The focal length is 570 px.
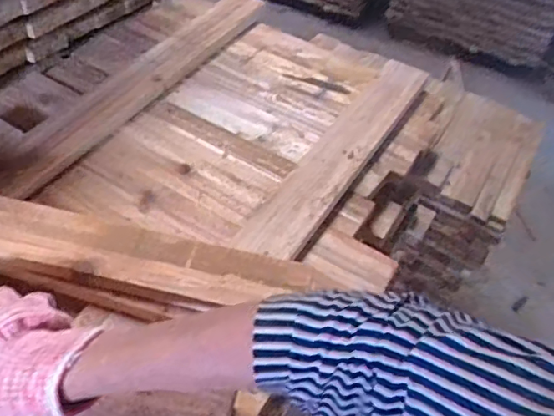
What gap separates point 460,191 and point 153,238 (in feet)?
4.796

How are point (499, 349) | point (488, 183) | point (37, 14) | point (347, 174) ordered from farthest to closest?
point (488, 183)
point (37, 14)
point (347, 174)
point (499, 349)

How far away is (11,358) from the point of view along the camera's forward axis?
0.373 metres

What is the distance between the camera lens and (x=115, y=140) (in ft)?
2.287

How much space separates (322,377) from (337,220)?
31.4cm

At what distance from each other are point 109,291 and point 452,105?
162.1cm

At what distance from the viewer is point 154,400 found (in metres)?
0.417

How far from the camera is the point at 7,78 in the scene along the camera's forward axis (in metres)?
0.770

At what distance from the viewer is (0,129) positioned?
0.657 metres

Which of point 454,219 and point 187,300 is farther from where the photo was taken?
point 454,219

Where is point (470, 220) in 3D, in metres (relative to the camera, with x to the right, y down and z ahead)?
(0.498, 0.031, 1.454)

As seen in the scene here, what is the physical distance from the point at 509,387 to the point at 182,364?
0.646 feet

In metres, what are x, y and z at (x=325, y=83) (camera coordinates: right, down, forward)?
(0.071, -0.183, 0.834)

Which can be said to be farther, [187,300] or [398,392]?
[187,300]

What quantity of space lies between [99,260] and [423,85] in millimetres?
540

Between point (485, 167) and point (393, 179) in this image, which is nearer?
point (393, 179)

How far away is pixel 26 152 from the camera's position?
63.1cm

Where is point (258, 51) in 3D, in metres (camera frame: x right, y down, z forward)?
(-0.029, -0.244, 0.880)

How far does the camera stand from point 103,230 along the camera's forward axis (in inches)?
20.82

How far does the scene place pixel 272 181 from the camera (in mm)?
663

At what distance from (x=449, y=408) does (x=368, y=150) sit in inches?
17.86

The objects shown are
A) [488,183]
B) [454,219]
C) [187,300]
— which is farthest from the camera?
[488,183]

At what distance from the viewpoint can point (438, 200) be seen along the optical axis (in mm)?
1486
